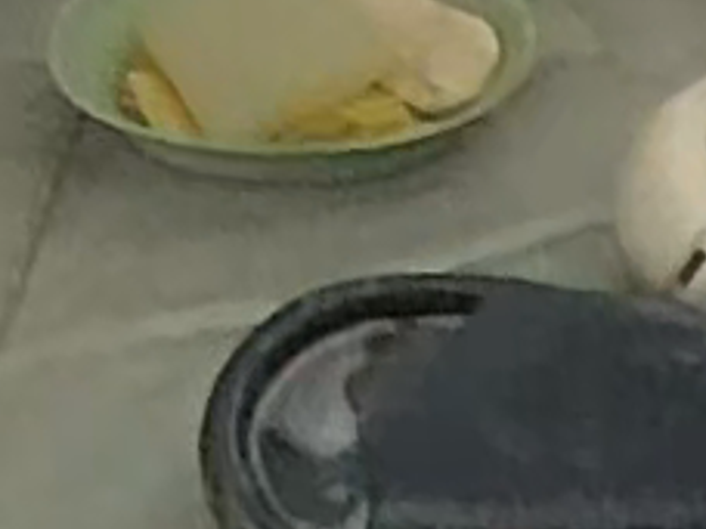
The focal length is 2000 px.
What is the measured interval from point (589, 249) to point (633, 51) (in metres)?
0.092

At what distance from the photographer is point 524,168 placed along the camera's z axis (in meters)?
0.629

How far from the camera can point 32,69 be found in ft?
2.127

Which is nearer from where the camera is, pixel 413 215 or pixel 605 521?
pixel 605 521

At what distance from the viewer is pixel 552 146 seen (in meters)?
0.636

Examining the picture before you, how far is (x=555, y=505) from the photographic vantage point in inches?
18.94

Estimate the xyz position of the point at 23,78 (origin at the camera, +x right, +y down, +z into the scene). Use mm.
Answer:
(-107, -60, 649)

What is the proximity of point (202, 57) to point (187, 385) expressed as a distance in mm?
119

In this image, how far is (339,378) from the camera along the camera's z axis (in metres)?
0.528

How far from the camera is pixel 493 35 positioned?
2.106ft

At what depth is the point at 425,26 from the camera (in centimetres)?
65.0

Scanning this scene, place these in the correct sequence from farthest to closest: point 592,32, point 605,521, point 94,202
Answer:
point 592,32, point 94,202, point 605,521

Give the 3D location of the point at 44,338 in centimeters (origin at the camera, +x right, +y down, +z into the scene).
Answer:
(-9.0, 2.2, 58.3)

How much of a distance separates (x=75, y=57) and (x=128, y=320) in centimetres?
10.0

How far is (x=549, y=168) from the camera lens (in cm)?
63.0

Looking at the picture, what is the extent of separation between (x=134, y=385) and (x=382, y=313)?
83mm

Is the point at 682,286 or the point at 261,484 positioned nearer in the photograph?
the point at 261,484

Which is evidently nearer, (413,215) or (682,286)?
(682,286)

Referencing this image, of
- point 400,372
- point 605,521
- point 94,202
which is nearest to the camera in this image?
point 605,521

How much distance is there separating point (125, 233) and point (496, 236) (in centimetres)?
11.3

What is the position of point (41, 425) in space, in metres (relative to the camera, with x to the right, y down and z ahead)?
(-0.088, 0.045, 0.566)

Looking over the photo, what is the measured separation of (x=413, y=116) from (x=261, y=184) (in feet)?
0.180

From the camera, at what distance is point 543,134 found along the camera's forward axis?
64.0cm
